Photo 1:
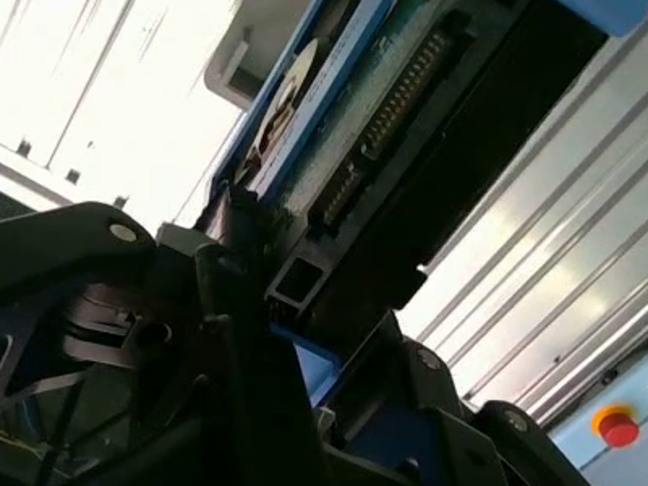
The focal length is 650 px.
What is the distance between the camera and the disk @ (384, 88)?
11.8 cm
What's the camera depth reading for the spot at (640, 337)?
58.6 cm
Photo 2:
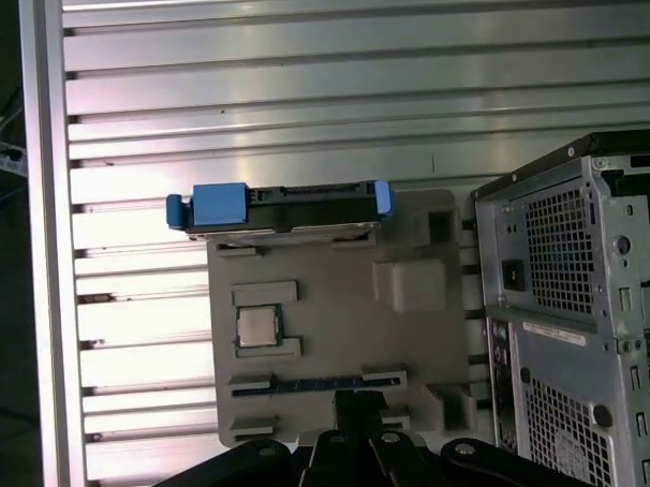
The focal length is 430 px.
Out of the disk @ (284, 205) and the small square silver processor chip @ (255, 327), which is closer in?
the disk
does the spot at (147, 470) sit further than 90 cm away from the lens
no
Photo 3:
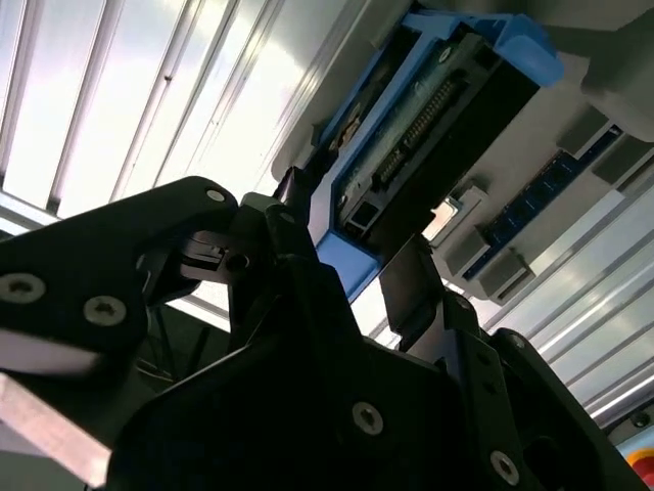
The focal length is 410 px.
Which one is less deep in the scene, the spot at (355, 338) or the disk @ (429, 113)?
the spot at (355, 338)
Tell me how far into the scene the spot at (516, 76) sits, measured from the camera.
10.0 cm
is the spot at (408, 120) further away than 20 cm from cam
no
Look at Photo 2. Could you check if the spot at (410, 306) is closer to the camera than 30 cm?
yes
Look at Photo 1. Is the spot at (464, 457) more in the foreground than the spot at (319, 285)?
yes
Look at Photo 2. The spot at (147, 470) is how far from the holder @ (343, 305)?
22.2 cm
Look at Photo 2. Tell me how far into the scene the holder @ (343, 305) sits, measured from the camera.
36.5 cm
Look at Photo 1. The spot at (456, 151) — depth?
11.6 cm
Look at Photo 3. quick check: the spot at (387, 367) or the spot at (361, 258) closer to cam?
the spot at (387, 367)
